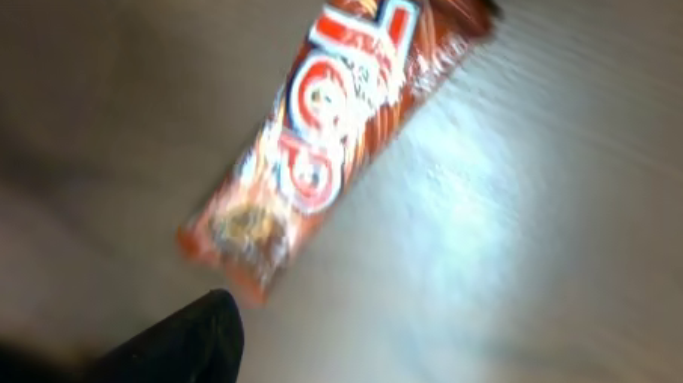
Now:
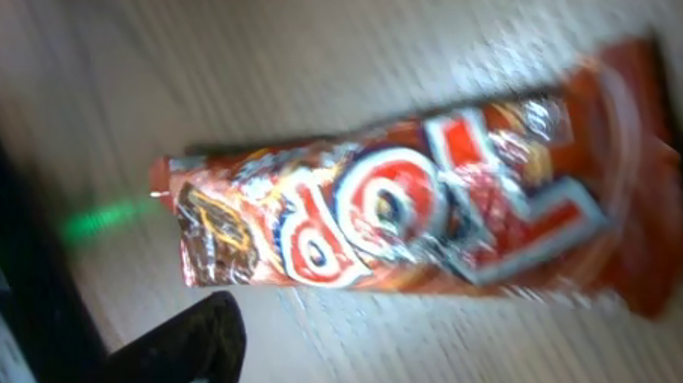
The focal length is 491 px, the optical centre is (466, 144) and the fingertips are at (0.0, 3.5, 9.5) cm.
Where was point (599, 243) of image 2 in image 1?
[423, 21]
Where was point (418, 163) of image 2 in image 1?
[318, 59]
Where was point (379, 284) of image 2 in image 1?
[358, 151]
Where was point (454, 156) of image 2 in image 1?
[337, 37]
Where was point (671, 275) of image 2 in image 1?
[473, 3]
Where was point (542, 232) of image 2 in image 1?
[397, 38]
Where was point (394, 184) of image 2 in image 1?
[315, 82]
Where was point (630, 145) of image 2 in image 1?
out of view
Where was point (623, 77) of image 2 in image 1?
out of view
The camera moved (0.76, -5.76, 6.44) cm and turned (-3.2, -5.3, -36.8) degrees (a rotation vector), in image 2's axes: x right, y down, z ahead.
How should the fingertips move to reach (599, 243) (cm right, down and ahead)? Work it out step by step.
In image 1: (423, 21)
Lens distortion: small
With the camera's turn undone = (423, 21) rotated by (3.2, 5.3, 36.8) degrees = (558, 6)
Shift in y = 6 - 243 = -237 px
Pixels from centre = 6 - 144 = -138 px
Depth = (focal length * move down - pixels from centre * move ahead) / shift = (491 * (-5.76) - (-138) * 6.44) / (-237) = (-2828.16 - (-888.72)) / (-237) = -1939.44 / (-237) = 8.2 cm
Right of the camera = (x - centre x) * depth / focal length = (599 - 466) * 8.2 / 491 = 2.2 cm
Down from the camera = (y - centre y) * depth / focal length = (243 - 144) * 8.2 / 491 = 1.7 cm
From the fingertips = (right, down, depth) - fingertips = (2.2, 1.7, 8.2) - (0.0, 3.5, 9.5) = (2.2, -1.8, -1.3) cm
Is that point where the fingertips would close? no
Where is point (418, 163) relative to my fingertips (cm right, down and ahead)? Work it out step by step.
In image 1: (318, 59)
Lens distortion: small
With the camera's turn undone = (318, 59) rotated by (3.2, 5.3, 36.8) degrees = (449, -24)
Shift in y = -24 - 163 = -187 px
Pixels from centre = -24 - 144 = -168 px
Depth = (focal length * move down - pixels from centre * move ahead) / shift = (491 * (-5.76) - (-168) * 6.44) / (-187) = (-2828.16 - (-1081.92)) / (-187) = -1746.24 / (-187) = 9.3 cm
Right of the camera = (x - centre x) * depth / focal length = (418 - 466) * 9.3 / 491 = -0.9 cm
Down from the camera = (y - centre y) * depth / focal length = (163 - 144) * 9.3 / 491 = 0.4 cm
From the fingertips = (right, down, depth) - fingertips = (-0.9, 0.4, 9.3) - (0.0, 3.5, 9.5) = (-0.9, -3.1, -0.2) cm
Is that point where the fingertips would close? no
